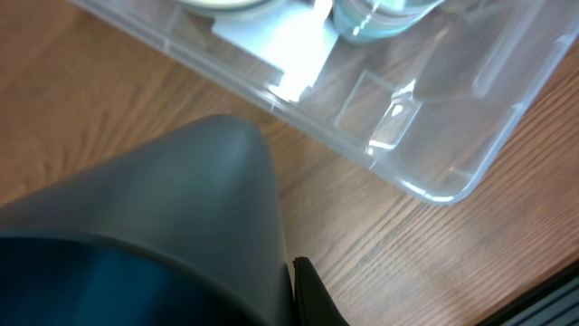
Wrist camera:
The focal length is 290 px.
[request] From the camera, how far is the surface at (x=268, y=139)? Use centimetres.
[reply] roughly 33.6 cm
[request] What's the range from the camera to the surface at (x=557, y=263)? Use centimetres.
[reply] roughly 36.7 cm
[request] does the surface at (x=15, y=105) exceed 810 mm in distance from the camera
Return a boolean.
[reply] false
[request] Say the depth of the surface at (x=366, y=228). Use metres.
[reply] roughly 0.358 m
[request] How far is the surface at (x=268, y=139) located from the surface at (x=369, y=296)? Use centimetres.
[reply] roughly 23.8 cm
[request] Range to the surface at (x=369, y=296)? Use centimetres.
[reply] roughly 37.4 cm
